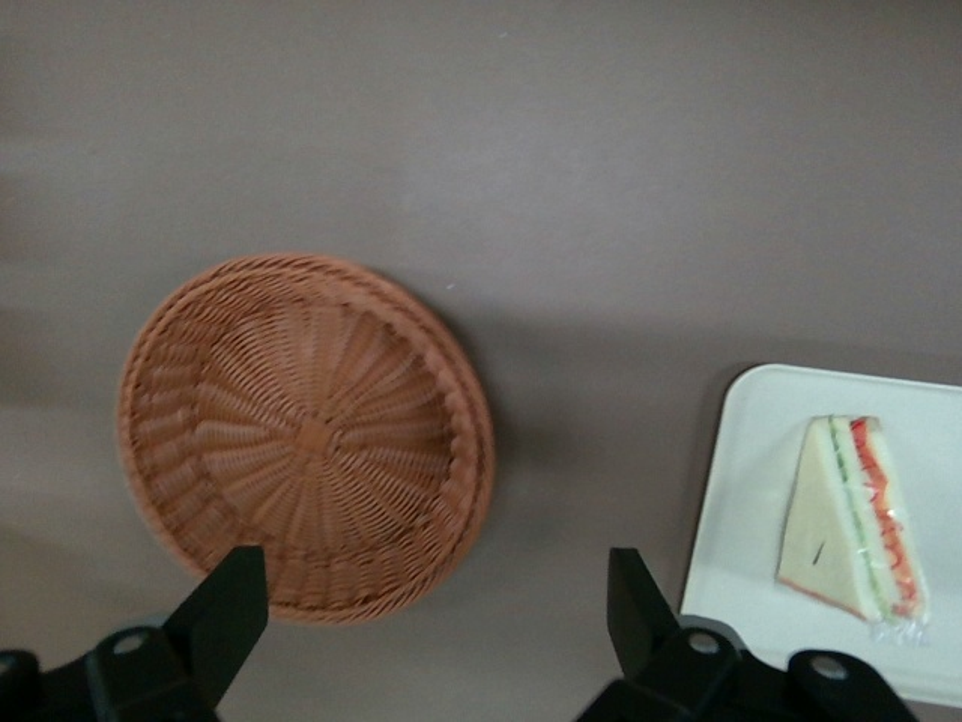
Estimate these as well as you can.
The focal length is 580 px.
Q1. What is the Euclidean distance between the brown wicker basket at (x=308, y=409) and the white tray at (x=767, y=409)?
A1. approx. 36.1 cm

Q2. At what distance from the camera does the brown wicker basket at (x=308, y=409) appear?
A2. approx. 47.3 cm

